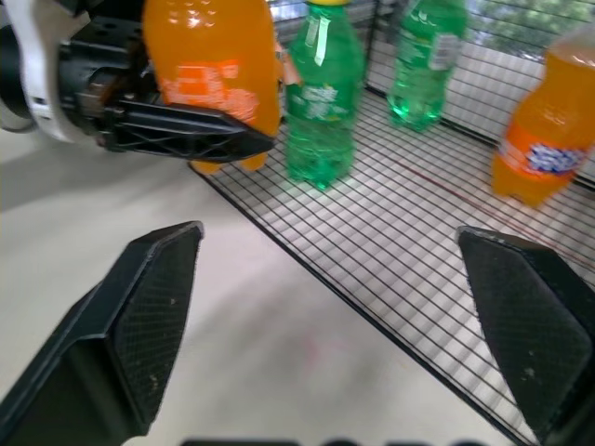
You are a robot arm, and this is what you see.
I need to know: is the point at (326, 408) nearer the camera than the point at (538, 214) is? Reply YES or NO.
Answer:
YES
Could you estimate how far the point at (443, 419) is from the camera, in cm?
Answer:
The point at (443, 419) appears at a camera distance of 18.5 centimeters.
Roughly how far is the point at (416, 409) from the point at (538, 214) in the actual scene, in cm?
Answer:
Going straight from the point at (416, 409) to the point at (538, 214) covers 20.7 centimeters.
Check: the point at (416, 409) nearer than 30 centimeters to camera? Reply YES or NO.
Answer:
YES
